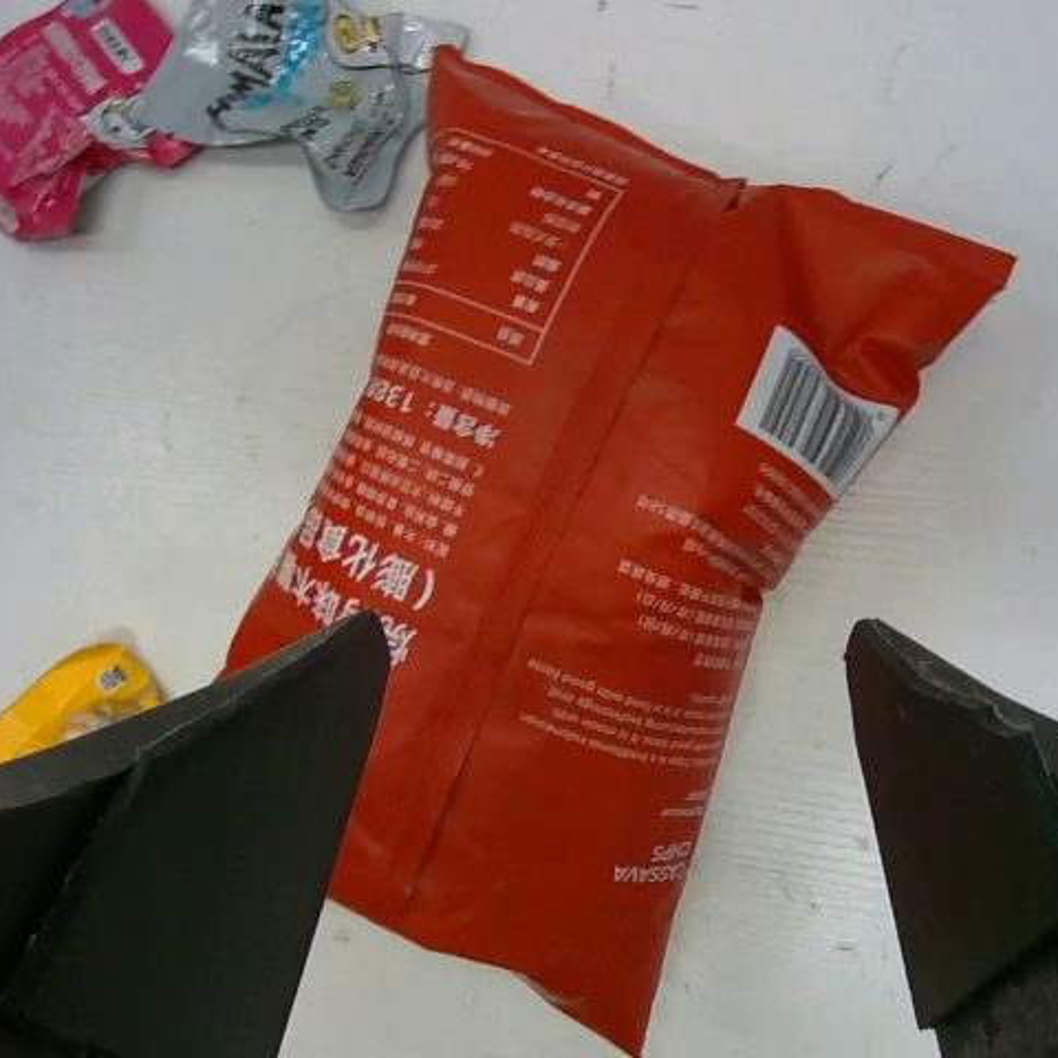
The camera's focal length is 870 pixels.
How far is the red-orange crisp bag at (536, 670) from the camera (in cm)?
23.6
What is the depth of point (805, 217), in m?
0.24
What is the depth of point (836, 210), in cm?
24.3
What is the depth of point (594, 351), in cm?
22.1
